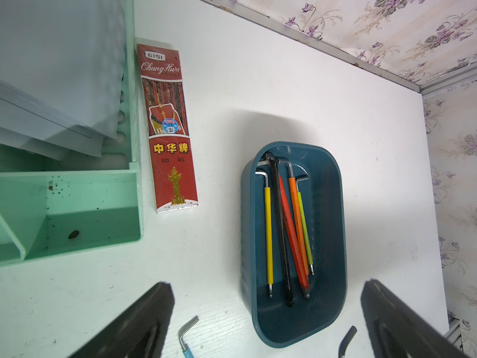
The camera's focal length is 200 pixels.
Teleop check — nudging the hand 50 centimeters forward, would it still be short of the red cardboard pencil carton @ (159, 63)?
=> no
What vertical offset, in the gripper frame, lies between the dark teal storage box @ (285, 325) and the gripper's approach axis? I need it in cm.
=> 21.0 down
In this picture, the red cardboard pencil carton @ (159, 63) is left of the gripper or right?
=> left
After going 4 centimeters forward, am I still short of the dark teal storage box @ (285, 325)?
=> yes
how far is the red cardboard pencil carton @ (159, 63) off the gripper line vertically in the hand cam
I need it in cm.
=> 9.2 up
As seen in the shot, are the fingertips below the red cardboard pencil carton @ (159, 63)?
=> yes
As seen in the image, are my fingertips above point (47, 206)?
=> no
